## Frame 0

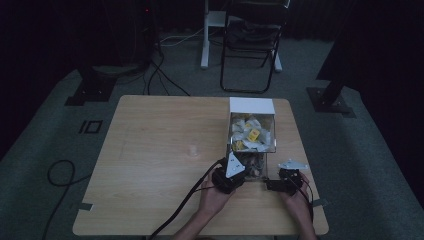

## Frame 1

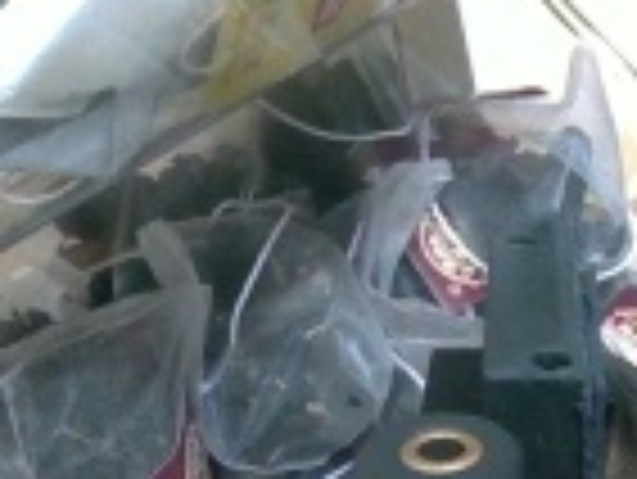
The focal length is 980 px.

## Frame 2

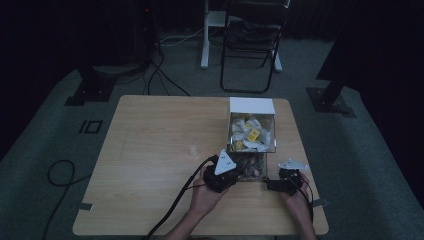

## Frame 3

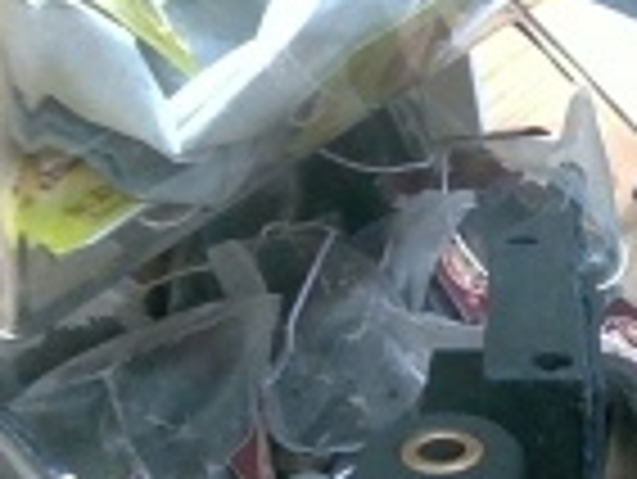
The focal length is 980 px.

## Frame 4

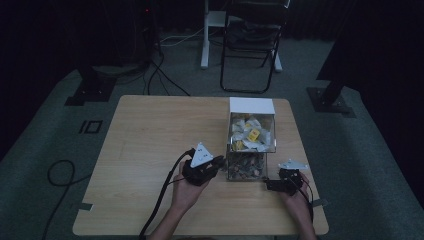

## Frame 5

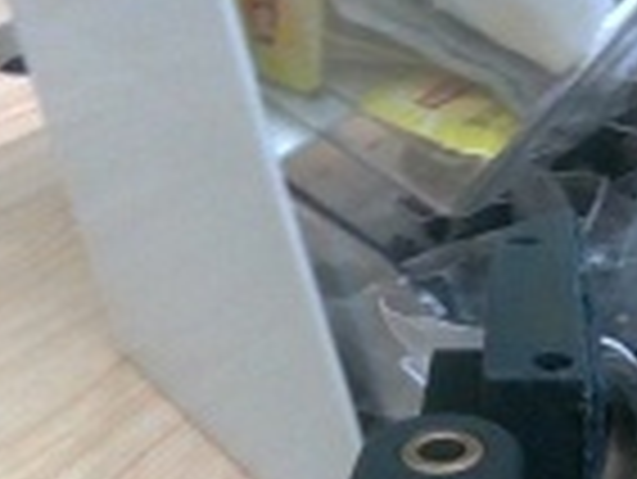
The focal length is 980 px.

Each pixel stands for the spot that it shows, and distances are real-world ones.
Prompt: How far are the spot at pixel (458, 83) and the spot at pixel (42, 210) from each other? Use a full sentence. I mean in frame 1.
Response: A straight line from the spot at pixel (458, 83) to the spot at pixel (42, 210) would be 3.7in long.

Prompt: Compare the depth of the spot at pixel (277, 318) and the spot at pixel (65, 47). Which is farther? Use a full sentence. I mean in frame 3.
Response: Of the two, the spot at pixel (277, 318) and the spot at pixel (65, 47), the farther is the spot at pixel (277, 318).

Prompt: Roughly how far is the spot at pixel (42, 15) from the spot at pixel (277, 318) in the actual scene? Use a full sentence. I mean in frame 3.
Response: The distance of the spot at pixel (42, 15) from the spot at pixel (277, 318) is about 3.4in.

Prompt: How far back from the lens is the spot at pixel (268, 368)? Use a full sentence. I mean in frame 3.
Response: The picture puts the spot at pixel (268, 368) at a depth of 7.0in.

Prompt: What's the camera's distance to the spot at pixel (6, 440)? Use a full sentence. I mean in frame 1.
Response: The camera sees the spot at pixel (6, 440) at a depth of 5.7in.

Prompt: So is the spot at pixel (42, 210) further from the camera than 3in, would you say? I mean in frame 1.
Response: yes

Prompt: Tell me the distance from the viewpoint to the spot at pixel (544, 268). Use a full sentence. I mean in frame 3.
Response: The spot at pixel (544, 268) has a depth from the camera of 3.8in.

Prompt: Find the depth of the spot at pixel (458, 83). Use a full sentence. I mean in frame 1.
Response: The range from the camera to the spot at pixel (458, 83) is 7.4in.

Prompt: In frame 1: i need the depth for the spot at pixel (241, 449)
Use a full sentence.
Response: The picture puts the spot at pixel (241, 449) at a depth of 6.0in.

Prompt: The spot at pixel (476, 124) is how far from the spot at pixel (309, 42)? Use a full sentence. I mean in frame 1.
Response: A string stretched from the spot at pixel (309, 42) to the spot at pixel (476, 124) would measure 2.3in.

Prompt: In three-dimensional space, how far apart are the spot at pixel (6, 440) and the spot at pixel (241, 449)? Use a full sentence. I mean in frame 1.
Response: Measured in 3D, the distance from the spot at pixel (6, 440) to the spot at pixel (241, 449) is 1.3in.

